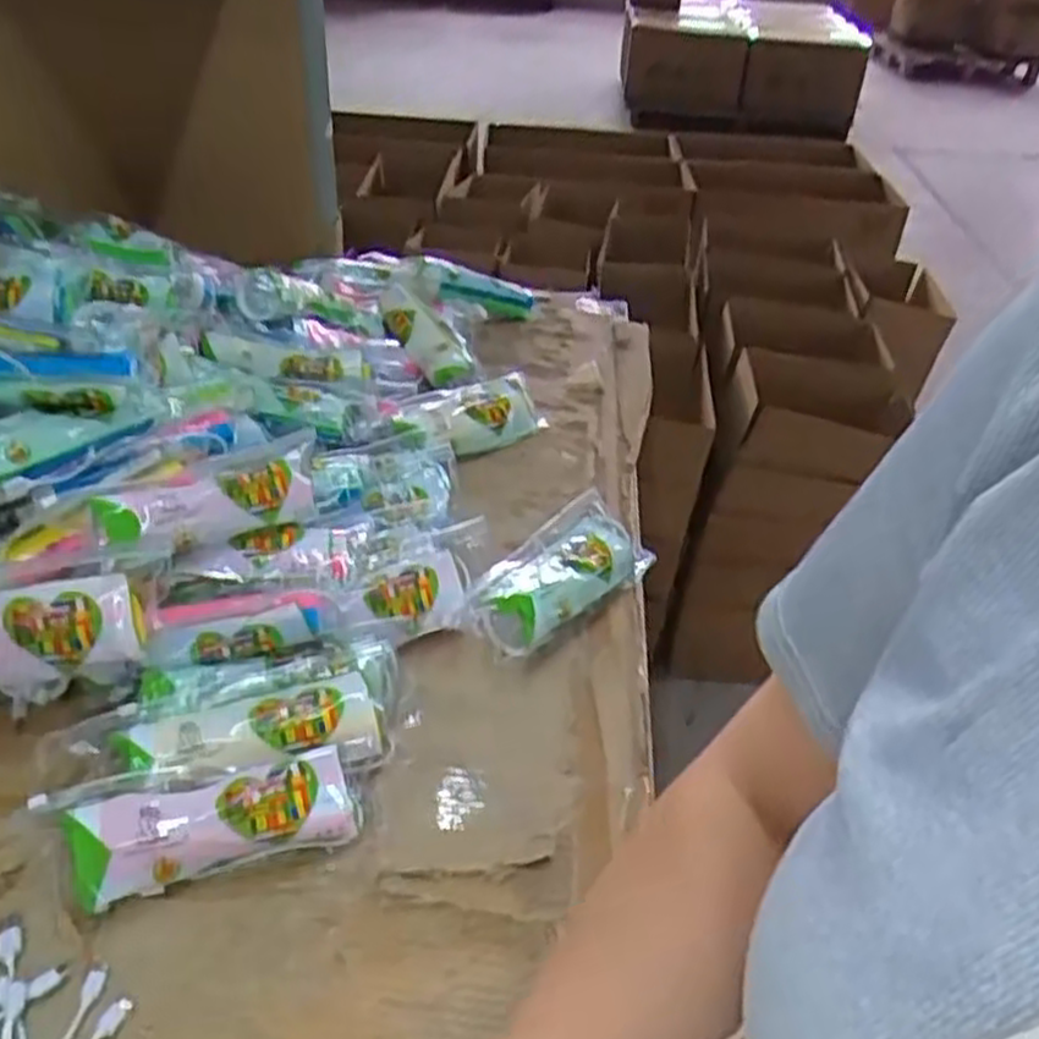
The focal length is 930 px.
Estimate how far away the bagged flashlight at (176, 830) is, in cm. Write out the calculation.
Opposite edges: (67, 855), (348, 777)
Real size ≈ 18.3 cm
Size in pixels = sqrt((348 - 67)^2 + (855 - 777)^2) = 292 px
Depth = focal length * real size / size in pixels = 930 * 18.3 / 292 = 58.3 cm
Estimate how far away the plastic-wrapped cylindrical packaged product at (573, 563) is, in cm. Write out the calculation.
Opposite edges: (486, 637), (623, 525)
Real size ≈ 15.2 cm
Size in pixels = sqrt((623 - 486)^2 + (637 - 525)^2) = 177 px
Depth = focal length * real size / size in pixels = 930 * 15.2 / 177 = 79.9 cm
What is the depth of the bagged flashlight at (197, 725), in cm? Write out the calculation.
Opposite edges: (49, 736), (396, 707)
Real size ≈ 23.7 cm
Size in pixels = sqrt((396 - 49)^2 + (736 - 707)^2) = 348 px
Depth = focal length * real size / size in pixels = 930 * 23.7 / 348 = 63.3 cm
